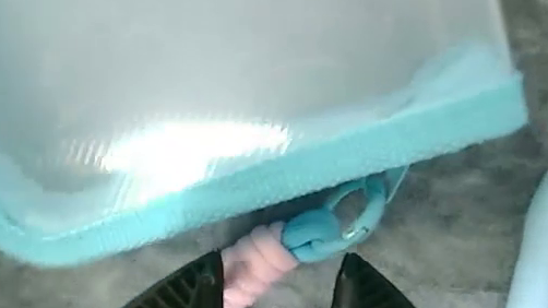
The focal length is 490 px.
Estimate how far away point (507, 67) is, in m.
0.118
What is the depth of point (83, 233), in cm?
13.5
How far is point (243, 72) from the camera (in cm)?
12.3
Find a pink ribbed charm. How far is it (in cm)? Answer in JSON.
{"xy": [258, 259], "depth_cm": 13.1}
